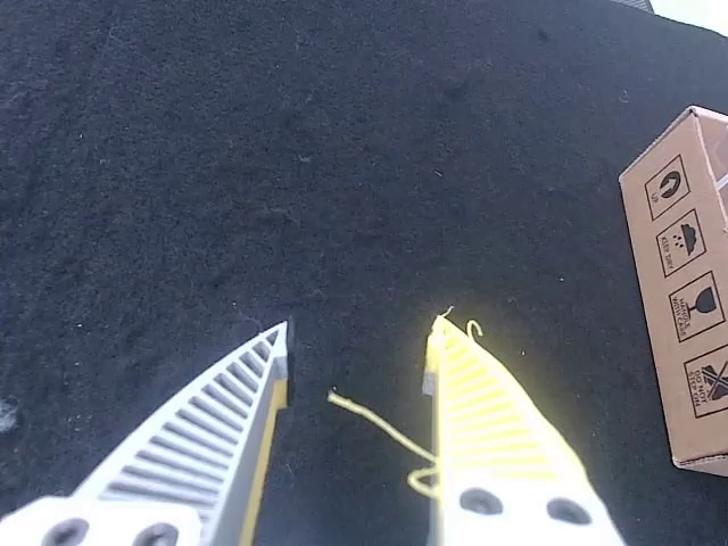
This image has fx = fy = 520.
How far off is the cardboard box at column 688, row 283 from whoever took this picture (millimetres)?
Depth: 218 mm.
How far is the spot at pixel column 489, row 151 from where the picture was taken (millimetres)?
Roughly 273 mm.
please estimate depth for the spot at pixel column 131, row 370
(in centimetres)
Maybe 17.8 cm.
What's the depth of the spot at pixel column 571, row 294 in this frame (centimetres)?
The camera is 23.7 cm from the spot at pixel column 571, row 294.
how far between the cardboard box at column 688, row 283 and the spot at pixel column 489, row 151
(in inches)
Around 4.4 in.
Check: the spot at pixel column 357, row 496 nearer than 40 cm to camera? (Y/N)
Y
